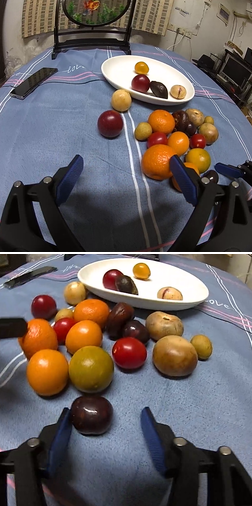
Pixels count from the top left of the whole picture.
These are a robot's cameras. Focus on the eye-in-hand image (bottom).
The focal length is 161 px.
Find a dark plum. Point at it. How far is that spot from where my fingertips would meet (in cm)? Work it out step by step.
Where the fingertips would meet: pixel (109, 414), depth ≈ 12.9 cm
Dark plum: pixel (91, 415), depth ≈ 10.4 cm
Forward = object depth − fingertip depth = 10.4 − 12.9 = -2.5 cm
Right of the fingertips ≈ -1.2 cm
Down from the fingertips ≈ -0.7 cm
Total distance = √(forward² + right² + down²) = √((-2.5)² + (-1.2)² + (-0.7)²) = 2.9 cm
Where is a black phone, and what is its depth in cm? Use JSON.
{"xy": [30, 275], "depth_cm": 36.0}
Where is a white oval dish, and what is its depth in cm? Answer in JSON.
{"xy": [187, 286], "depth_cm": 27.7}
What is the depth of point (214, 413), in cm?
12.0
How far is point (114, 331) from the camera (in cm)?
17.2
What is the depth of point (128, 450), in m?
0.105
